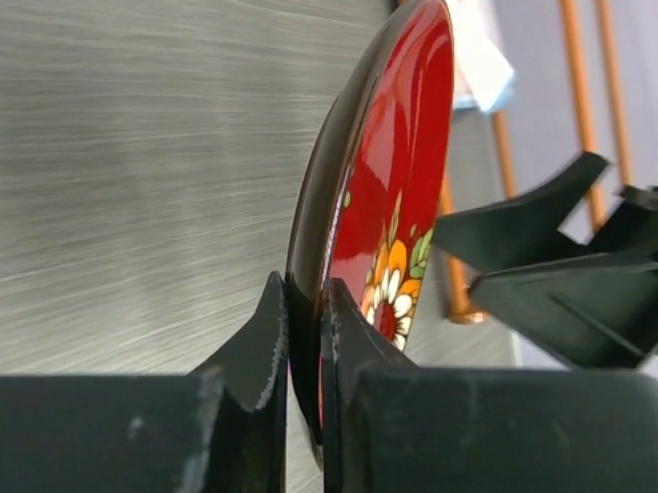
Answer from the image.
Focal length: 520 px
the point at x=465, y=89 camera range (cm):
55
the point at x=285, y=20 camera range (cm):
41
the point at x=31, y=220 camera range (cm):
27
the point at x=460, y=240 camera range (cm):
32
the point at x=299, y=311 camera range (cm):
12
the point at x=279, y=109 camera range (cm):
40
